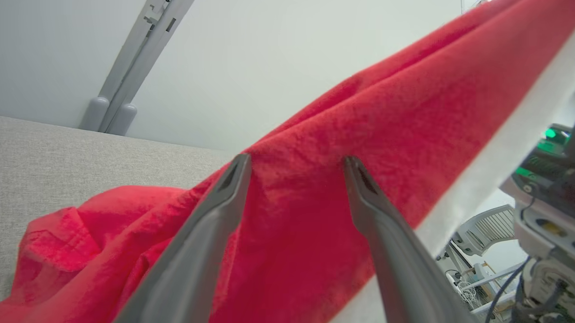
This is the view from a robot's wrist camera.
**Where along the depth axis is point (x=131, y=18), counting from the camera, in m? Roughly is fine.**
0.46 m

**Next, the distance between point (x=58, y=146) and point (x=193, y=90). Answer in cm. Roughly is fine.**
41 cm

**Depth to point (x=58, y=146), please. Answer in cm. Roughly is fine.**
29 cm

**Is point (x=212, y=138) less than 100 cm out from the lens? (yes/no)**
Yes

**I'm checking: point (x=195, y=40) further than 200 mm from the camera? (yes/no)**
Yes

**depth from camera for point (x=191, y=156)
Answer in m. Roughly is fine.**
0.47 m

